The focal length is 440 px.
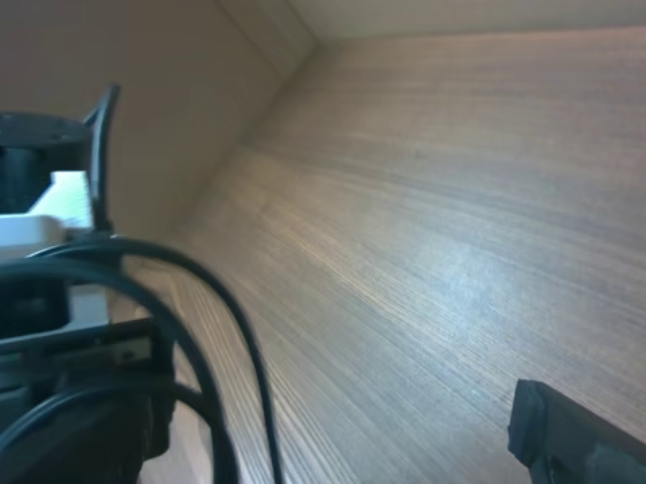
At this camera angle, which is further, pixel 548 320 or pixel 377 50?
pixel 377 50

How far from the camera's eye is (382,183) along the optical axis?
0.54 meters

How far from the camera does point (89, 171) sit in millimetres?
216

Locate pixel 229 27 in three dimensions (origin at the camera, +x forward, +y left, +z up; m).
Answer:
(0.817, 0.174, 0.401)

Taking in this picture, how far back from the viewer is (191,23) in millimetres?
788

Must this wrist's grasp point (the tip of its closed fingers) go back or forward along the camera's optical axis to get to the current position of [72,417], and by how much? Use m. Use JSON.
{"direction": "back", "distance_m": 0.023}

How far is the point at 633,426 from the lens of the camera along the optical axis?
10.41 inches

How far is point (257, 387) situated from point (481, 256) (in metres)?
0.28

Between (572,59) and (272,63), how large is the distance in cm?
58.0

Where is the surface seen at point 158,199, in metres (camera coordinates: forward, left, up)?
(0.852, 0.317, 0.082)

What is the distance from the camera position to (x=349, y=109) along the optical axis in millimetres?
689

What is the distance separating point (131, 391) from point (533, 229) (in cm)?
37.1

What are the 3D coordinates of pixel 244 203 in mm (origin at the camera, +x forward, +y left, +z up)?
(743, 132, 65)

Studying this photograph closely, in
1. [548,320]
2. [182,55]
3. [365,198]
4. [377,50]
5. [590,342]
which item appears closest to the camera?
[590,342]

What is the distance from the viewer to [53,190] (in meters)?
0.16

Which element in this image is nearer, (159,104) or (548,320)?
(548,320)

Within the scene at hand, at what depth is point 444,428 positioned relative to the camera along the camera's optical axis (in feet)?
1.11

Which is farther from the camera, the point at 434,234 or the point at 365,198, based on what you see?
the point at 365,198

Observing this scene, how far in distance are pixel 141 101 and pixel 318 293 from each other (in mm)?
527

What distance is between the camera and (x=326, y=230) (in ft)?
1.85

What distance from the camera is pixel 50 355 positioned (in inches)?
6.86

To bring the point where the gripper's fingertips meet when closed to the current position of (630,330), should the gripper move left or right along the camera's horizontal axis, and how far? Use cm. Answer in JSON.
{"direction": "right", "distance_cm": 21.0}

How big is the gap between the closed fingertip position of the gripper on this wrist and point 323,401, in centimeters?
35.2

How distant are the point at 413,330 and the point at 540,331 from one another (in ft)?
0.37

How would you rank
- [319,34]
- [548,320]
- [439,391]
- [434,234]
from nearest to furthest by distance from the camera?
[548,320]
[439,391]
[434,234]
[319,34]

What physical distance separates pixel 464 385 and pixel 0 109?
78.9 centimetres

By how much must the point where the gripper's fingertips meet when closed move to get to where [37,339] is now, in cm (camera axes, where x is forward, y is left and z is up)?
(7.7, 11.4, -0.3)
